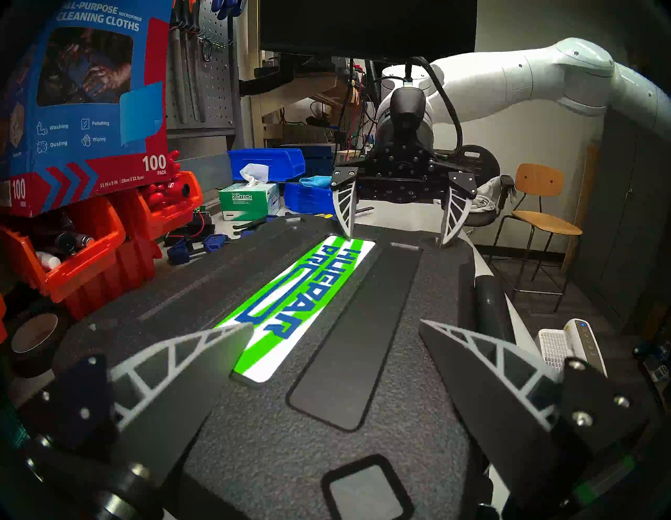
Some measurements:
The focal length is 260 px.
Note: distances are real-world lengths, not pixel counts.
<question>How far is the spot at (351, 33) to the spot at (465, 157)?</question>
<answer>about 1.58 m</answer>
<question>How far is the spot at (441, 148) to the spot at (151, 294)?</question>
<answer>about 2.46 m</answer>
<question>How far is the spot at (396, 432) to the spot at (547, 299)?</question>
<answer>about 2.36 m</answer>
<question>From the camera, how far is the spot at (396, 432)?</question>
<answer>about 0.07 m</answer>
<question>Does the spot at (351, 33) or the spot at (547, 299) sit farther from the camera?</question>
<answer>the spot at (547, 299)</answer>
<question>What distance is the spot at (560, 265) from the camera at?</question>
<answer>about 2.26 m</answer>
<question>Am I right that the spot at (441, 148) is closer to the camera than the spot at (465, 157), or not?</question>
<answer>no</answer>
